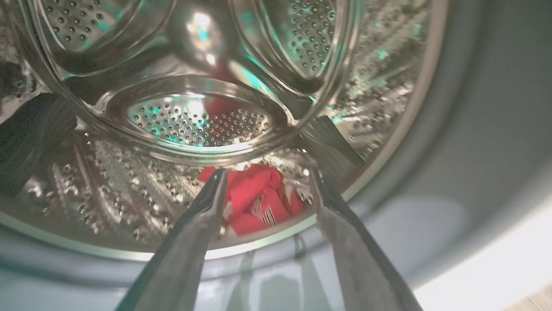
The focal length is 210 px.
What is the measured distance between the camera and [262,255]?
207mm

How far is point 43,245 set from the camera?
0.155m

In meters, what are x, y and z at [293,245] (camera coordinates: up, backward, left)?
(-0.094, -0.206, -0.017)

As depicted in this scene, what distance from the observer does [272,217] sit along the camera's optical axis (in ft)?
0.823

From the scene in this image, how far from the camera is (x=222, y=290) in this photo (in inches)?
7.33

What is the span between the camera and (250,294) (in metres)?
0.180

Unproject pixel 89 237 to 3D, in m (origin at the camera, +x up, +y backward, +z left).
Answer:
(-0.080, -0.182, 0.166)

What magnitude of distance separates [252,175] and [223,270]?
0.130 meters

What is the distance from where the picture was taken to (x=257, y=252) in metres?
0.211

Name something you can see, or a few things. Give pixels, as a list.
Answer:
- grey seal [453,164]
- steel drum [198,116]

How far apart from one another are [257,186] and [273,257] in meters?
0.106

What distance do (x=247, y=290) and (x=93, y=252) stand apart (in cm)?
14.1

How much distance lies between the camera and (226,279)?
19.5 cm

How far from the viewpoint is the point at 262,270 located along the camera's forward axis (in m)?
0.195
